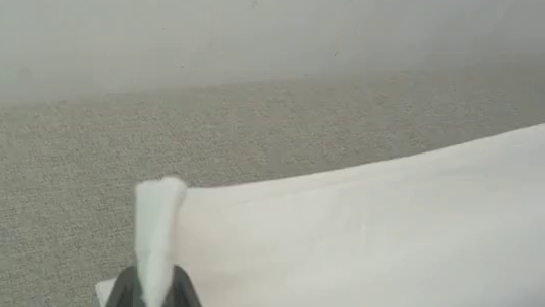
Looking at the point at (x=536, y=40) and the point at (x=426, y=111), the one further back is the point at (x=536, y=40).
Measured from the camera, the point at (x=2, y=17) is 36 cm away.
Weighing the point at (x=200, y=82) against the point at (x=248, y=114) for camera distance, the nearer is the point at (x=248, y=114).
The camera is separated from the point at (x=142, y=138) by 29 cm.
The point at (x=46, y=274) lies at roughly 20 cm from the camera.
The estimated distance from the point at (x=46, y=274) to the point at (x=248, y=114) is 18 cm.
